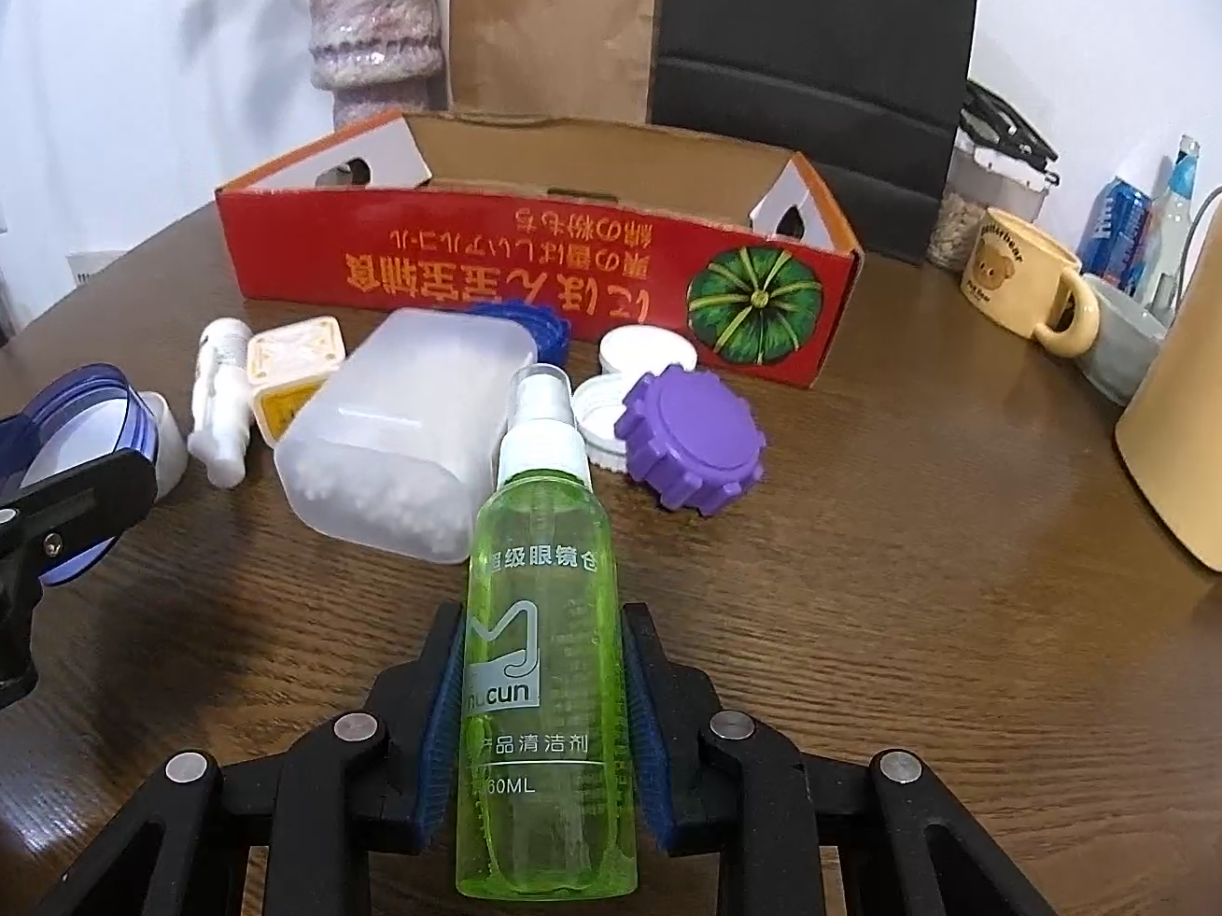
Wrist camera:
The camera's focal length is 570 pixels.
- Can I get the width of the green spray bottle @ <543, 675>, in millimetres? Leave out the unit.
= 29
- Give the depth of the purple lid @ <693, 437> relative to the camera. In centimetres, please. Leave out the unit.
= 17.7
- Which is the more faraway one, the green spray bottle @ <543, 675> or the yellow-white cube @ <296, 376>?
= yellow-white cube
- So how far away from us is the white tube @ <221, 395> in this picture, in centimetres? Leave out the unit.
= 19.2
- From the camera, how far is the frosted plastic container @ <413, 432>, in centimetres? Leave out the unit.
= 15.3
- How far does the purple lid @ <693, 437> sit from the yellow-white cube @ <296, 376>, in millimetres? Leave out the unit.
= 138
